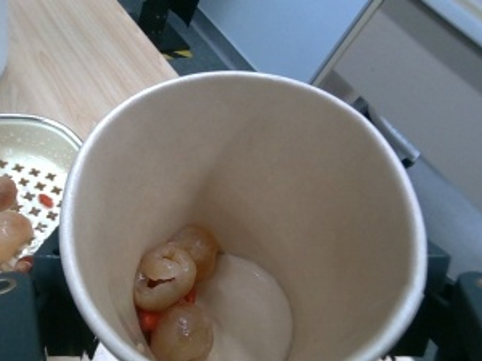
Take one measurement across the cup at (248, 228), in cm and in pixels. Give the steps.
Actual size ≈ 7.0 cm
Edges: (61, 228), (423, 228)
Apparent size = 423 - 61 = 362 px
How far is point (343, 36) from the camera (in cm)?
132.2
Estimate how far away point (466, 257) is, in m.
1.522
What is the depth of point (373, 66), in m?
1.290
